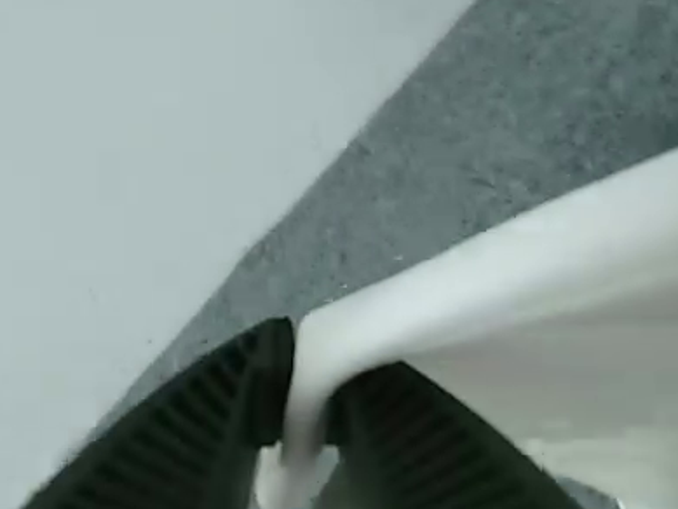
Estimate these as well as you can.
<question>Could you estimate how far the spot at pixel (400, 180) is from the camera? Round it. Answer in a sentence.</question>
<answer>The camera is 40 centimetres from the spot at pixel (400, 180).</answer>
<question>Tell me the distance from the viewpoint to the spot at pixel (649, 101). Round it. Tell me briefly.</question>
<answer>Roughly 32 centimetres.</answer>
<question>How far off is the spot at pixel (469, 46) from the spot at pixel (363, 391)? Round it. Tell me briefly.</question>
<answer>About 32 centimetres apart.</answer>
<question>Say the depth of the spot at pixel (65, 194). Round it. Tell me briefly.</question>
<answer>Roughly 39 centimetres from the viewpoint.</answer>
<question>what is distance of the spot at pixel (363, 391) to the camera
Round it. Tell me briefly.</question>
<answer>Roughly 12 centimetres from the viewpoint.</answer>
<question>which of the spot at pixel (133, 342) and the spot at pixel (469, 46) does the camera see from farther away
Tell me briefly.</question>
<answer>Looks like the spot at pixel (133, 342).</answer>
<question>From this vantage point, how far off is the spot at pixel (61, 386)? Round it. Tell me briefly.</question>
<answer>Depth: 47 centimetres.</answer>
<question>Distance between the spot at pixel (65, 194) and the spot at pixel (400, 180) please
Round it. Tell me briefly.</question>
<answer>Roughly 17 centimetres in a straight line.</answer>
